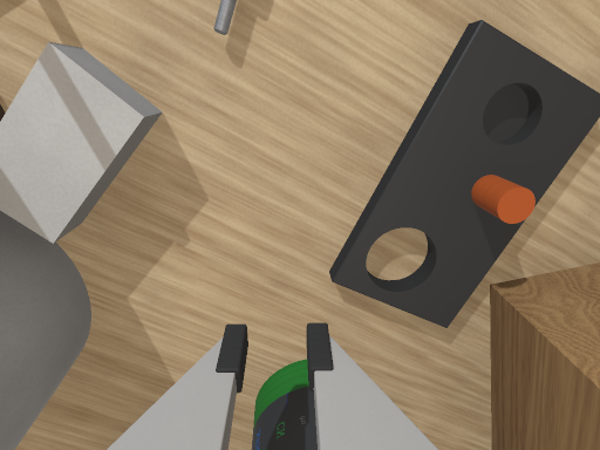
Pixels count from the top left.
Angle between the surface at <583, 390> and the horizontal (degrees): 90
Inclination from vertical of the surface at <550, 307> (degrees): 0
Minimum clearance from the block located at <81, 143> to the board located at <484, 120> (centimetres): 7
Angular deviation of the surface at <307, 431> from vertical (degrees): 0
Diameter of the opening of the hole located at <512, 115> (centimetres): 2
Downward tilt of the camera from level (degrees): 69
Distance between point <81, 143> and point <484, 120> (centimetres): 12
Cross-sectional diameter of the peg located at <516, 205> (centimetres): 1
